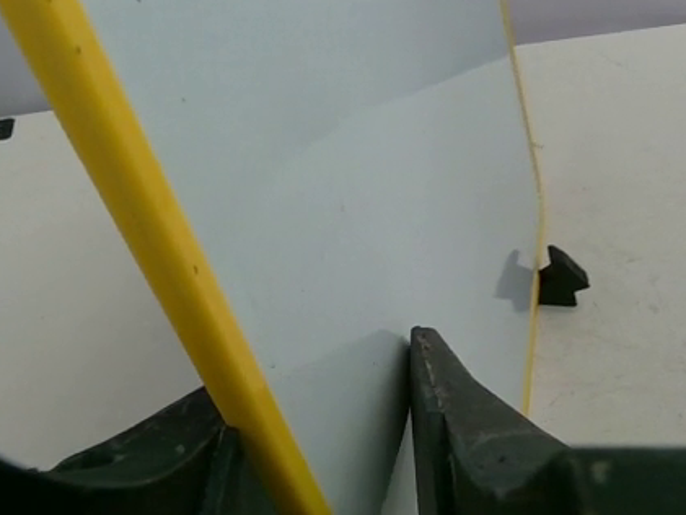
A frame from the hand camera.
Q1. Follow the gripper's pointing line: does it get within 1 inch of the whiteboard at [297, 31]?
A1. No

Q2. How far forward must the end effector still travel before its fingertips draw even with the whiteboard at [297, 31] in inches?
A2. ~1.2 inches

